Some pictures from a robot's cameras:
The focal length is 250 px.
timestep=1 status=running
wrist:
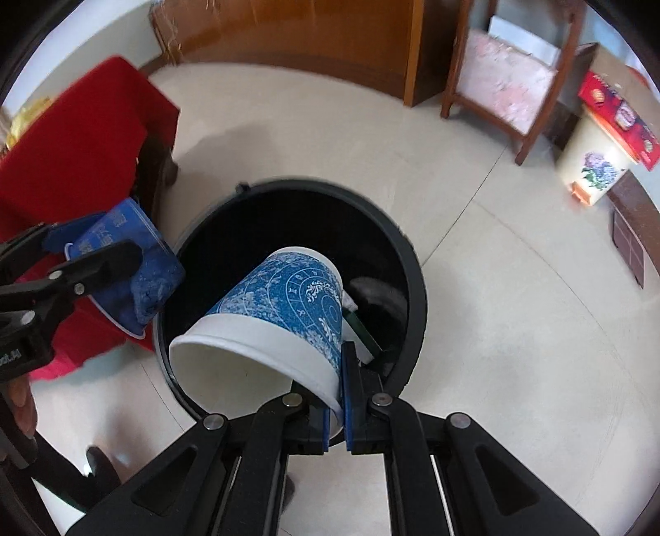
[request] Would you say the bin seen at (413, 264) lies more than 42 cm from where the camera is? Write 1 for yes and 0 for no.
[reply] 0
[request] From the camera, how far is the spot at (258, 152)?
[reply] About 60.9 cm from the camera.
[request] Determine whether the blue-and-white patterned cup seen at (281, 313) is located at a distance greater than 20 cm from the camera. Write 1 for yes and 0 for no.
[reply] 0
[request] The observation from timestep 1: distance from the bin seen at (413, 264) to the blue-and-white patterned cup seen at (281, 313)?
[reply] roughly 13.9 cm
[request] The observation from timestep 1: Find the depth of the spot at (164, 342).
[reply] About 18.9 cm from the camera.
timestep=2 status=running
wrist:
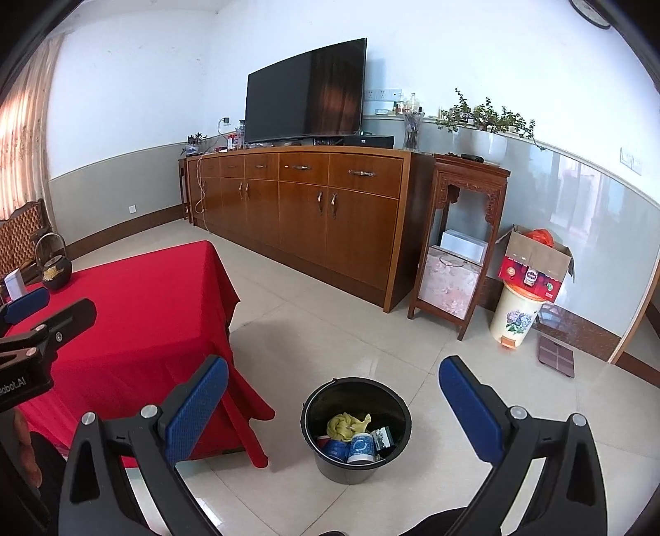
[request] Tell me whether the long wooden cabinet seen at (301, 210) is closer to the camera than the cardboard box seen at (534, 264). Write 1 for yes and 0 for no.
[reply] 0
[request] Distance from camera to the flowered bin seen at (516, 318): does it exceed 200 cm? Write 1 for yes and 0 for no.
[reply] 0
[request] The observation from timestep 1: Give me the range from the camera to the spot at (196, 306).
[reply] It's about 25.6 cm away.
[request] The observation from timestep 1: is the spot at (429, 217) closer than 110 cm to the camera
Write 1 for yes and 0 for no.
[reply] 1
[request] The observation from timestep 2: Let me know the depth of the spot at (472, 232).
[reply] Around 121.0 cm.
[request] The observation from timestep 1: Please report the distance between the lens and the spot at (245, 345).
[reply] About 7.4 cm from the camera.
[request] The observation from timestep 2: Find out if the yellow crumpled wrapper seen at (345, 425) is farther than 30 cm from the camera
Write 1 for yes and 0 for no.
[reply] 1
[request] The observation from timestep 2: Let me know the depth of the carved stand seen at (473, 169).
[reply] I'd estimate 77.3 cm.
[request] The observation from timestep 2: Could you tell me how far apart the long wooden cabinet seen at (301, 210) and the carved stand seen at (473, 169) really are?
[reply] The distance is about 92.7 cm.
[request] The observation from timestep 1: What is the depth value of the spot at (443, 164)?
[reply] Looks like 55.4 cm.
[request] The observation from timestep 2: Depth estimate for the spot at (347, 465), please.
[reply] About 39.8 cm from the camera.
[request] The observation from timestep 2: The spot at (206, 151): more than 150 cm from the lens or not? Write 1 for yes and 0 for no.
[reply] 1
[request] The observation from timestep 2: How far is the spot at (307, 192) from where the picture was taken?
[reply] Around 130.0 cm.
